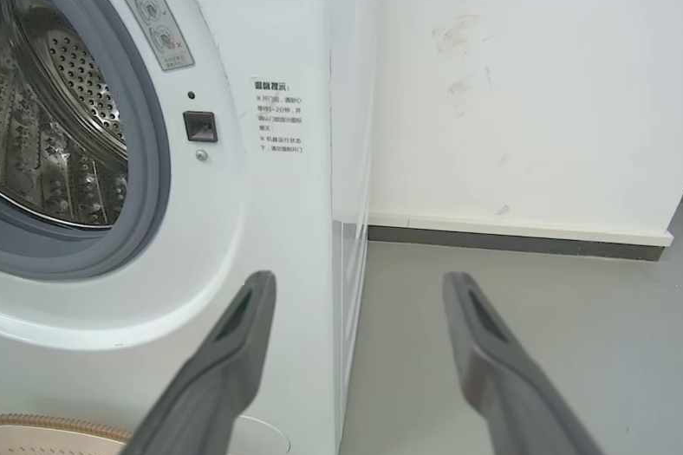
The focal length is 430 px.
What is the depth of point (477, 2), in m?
0.733
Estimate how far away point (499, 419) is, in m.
0.079
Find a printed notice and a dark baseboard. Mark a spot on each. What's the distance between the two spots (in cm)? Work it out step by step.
Printed notice: at (280, 131), depth ≈ 29.1 cm
Dark baseboard: at (380, 232), depth ≈ 104.1 cm
Gap across the image ≈ 11.7 cm
Depth gap = 104.1 - 29.1 = 75.0 cm
Total distance = √(gap across the image² + depth gap²) = √(11.7² + 75.0²) = 75.9 cm
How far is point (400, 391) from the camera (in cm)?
70.3
